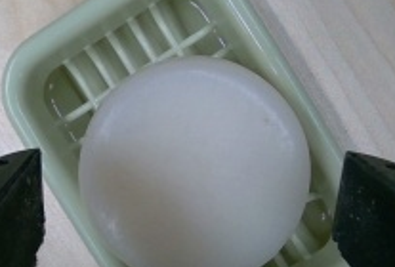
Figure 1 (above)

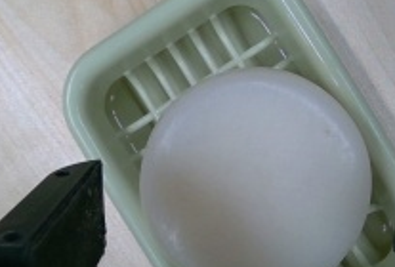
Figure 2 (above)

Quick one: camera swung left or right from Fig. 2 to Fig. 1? right
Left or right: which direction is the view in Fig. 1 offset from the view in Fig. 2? right
